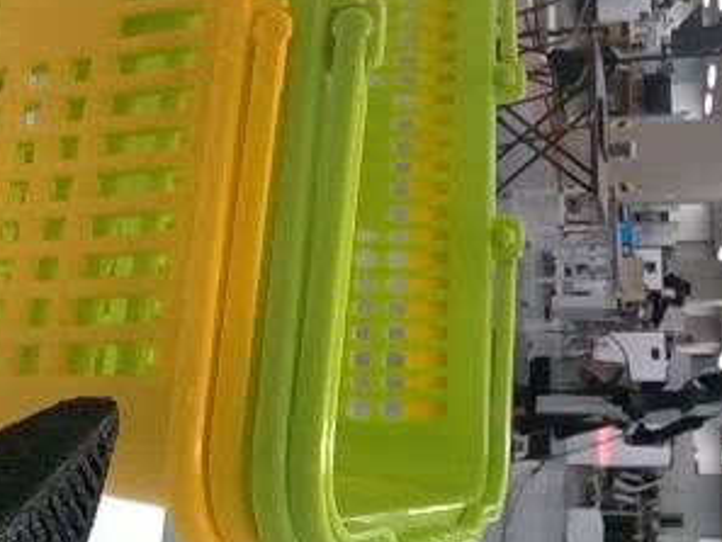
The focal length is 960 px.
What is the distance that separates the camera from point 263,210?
243 mm

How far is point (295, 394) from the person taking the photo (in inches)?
9.08

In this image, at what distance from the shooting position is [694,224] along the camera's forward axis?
812.1 centimetres

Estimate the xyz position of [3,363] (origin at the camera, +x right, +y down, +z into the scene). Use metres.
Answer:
(-0.095, 0.024, 0.278)

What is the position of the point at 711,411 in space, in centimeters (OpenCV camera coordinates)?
(158.4, 64.6, 426.9)

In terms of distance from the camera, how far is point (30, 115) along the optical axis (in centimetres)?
29.6

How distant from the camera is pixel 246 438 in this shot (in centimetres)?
23.5

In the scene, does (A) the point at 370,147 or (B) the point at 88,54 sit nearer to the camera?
(B) the point at 88,54

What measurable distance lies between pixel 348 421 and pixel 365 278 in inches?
2.73

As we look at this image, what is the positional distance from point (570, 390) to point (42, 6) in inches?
175.57

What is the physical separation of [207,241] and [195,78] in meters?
0.051

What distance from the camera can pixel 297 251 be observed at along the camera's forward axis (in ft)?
0.779

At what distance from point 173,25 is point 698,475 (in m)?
8.770

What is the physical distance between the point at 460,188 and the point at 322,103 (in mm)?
243

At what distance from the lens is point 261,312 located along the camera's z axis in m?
0.242

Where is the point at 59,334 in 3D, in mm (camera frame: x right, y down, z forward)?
(-79, 16, 271)

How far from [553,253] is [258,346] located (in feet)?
23.535

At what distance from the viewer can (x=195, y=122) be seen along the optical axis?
0.262m

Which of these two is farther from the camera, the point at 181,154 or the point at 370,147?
the point at 370,147

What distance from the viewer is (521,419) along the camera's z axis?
4.558m
